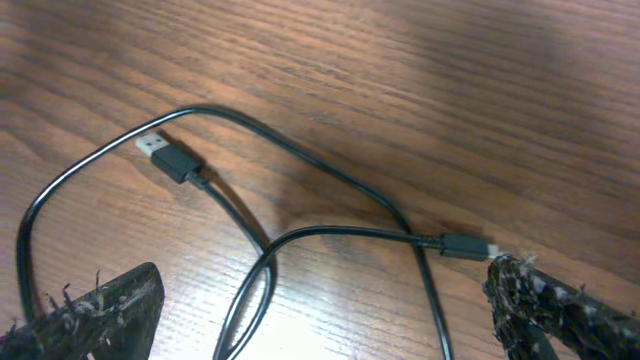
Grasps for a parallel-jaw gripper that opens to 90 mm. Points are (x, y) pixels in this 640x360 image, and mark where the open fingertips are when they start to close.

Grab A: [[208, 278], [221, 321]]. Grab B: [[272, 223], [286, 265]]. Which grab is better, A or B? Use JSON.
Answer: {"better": "B", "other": "misses"}

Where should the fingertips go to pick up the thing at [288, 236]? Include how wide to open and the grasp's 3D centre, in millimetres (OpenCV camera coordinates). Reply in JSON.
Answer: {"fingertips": [[280, 213], [305, 262]], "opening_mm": 27, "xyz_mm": [-12, 29, 162]}

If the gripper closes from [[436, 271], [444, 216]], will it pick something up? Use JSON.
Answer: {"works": true}

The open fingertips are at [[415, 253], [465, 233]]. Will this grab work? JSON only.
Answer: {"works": false, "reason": "slips"}

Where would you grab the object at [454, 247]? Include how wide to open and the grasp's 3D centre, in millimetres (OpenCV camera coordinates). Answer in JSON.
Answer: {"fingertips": [[431, 275], [442, 209]], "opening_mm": 33, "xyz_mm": [59, 31, 158]}

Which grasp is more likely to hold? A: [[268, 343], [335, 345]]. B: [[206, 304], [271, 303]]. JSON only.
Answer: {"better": "B", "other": "misses"}

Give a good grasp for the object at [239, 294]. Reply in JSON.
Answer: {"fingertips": [[214, 295], [261, 323]]}

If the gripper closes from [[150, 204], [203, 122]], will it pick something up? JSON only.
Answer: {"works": true}

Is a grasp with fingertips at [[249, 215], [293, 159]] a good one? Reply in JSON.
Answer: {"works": false, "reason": "misses"}

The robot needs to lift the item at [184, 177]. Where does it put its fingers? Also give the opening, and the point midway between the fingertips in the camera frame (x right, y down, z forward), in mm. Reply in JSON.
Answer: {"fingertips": [[165, 197], [207, 141]], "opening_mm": 37, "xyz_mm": [-69, -5, 172]}

